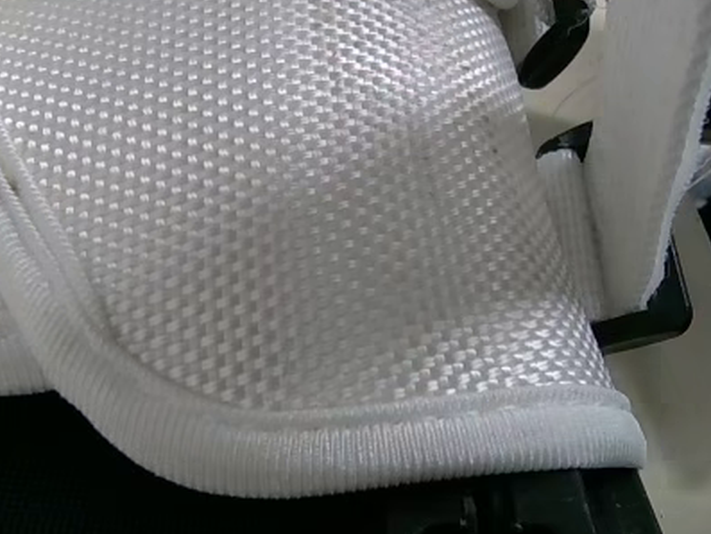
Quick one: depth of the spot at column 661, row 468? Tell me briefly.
Looks like 5.4 inches.
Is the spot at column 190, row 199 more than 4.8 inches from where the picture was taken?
No.
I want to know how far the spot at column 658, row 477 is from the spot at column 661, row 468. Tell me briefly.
Roughly 0.1 inches in a straight line.
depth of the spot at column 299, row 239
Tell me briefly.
Close to 2.5 inches.
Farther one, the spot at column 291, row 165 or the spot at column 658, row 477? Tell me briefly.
The spot at column 658, row 477 is further.
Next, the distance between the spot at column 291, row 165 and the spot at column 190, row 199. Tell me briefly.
Close to 0.4 inches.
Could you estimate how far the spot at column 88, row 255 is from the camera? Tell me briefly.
Depth: 2.5 inches.
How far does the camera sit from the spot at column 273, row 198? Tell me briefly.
Looks like 2.5 inches.
